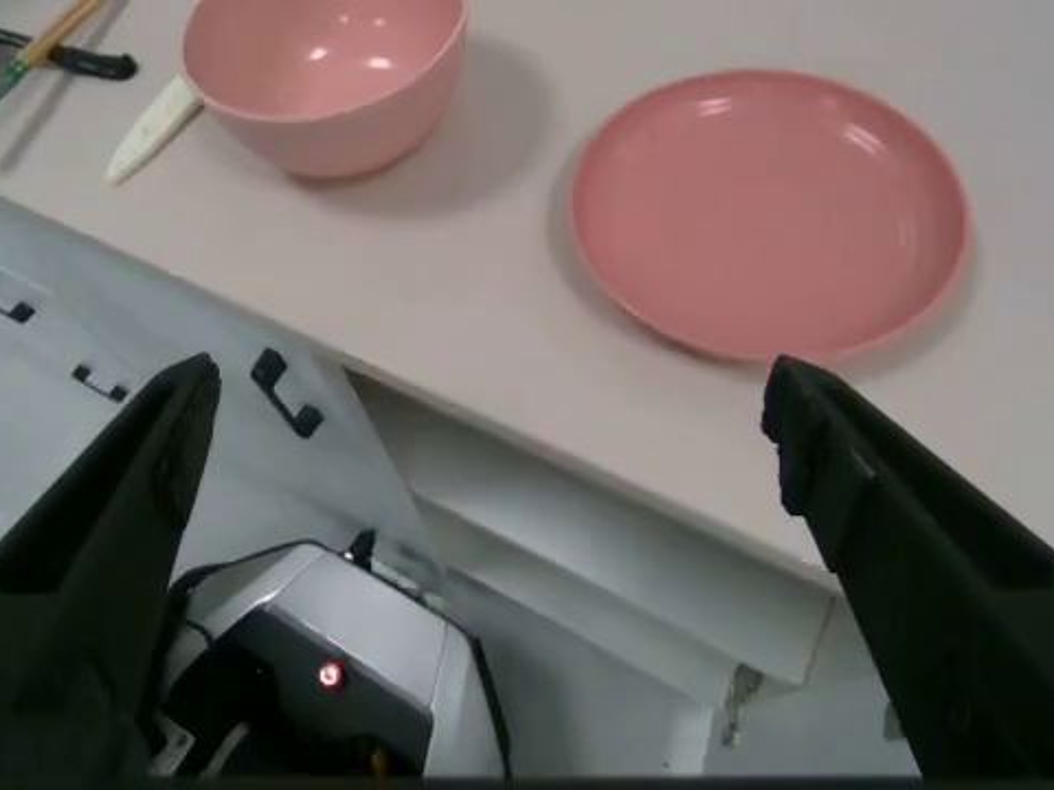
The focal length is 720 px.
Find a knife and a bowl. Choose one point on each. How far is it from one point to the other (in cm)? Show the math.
Knife: pixel (154, 132), depth ≈ 42.5 cm
Bowl: pixel (323, 80), depth ≈ 42.0 cm
Difference across the image ≈ 10.5 cm
Depth difference = 42.5 - 42.0 = 0.5 cm
Total distance = √(difference across the image² + depth difference²) = √(10.5² + 0.5²) = 10.5 cm
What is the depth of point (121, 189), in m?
0.413
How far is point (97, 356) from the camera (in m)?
0.852
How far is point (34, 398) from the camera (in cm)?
130.3
